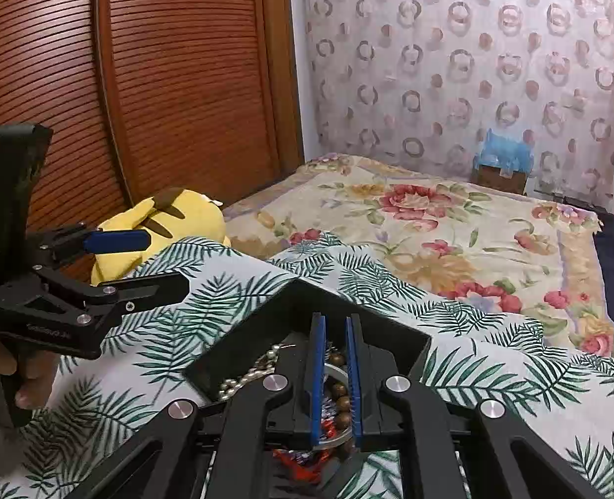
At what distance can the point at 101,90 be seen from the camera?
65.9cm

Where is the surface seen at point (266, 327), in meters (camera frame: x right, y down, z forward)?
(-0.035, 0.065, 0.250)

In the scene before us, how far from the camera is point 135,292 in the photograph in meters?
0.141

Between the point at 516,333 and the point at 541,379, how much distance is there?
14.70 inches

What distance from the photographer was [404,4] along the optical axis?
1388 mm

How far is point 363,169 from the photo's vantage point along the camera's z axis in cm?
132.9

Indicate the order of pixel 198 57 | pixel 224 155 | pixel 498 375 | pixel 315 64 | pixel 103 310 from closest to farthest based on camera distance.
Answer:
pixel 103 310 → pixel 498 375 → pixel 198 57 → pixel 224 155 → pixel 315 64

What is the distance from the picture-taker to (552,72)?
1.104 m

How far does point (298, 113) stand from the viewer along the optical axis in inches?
85.53

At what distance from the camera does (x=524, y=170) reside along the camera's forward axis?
1.427 metres

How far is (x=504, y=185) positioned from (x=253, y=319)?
67.44 inches

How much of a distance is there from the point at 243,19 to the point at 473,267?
49.02 inches

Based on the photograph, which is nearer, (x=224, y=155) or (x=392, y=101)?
(x=224, y=155)

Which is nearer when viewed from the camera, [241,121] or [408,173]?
[241,121]

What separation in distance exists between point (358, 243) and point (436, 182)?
0.571 meters

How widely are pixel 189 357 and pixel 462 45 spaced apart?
2020 millimetres

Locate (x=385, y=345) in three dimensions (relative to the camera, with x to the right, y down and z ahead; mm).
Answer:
(58, 73, 218)

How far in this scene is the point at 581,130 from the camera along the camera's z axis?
1142 millimetres

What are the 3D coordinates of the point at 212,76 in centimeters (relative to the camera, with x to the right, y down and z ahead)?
(-36.3, -63.3, 96.0)

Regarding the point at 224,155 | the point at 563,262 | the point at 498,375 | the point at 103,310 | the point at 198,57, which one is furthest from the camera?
the point at 224,155

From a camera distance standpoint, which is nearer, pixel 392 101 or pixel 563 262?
pixel 563 262

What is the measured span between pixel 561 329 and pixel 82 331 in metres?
0.783

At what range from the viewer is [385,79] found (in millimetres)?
1757
